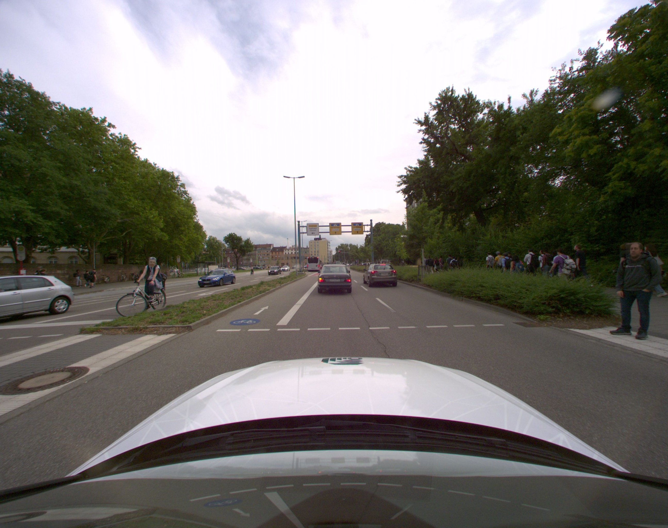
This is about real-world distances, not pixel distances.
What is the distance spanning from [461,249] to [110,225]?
3460cm

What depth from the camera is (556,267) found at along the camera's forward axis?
8771 millimetres

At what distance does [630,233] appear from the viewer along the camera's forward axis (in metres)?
11.2

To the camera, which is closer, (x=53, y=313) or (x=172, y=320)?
(x=172, y=320)

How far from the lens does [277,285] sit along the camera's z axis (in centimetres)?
1549

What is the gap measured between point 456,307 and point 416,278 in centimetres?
835

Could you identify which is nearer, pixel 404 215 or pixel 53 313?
pixel 53 313

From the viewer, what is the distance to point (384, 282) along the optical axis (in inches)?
573

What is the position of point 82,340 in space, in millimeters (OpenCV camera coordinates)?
(-5141, 1534, 5012)

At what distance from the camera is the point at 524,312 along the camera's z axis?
22.0 ft

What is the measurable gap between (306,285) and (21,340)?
12854 millimetres

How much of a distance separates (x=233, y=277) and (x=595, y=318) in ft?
77.8

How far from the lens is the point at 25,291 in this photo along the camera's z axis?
805 centimetres

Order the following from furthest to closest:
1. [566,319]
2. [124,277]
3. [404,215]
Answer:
[124,277]
[404,215]
[566,319]

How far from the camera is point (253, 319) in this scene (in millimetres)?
6766

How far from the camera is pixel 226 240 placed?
6929cm

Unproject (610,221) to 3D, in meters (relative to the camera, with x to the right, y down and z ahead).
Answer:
(13.24, -1.95, 12.17)

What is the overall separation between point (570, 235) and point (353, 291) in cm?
1126

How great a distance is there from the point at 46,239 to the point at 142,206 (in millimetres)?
8059

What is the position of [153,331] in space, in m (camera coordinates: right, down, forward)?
(-4.04, 1.49, 5.46)

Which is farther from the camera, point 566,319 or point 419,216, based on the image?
point 419,216

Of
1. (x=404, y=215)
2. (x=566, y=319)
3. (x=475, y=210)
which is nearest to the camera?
(x=566, y=319)

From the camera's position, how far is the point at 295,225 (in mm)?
31023
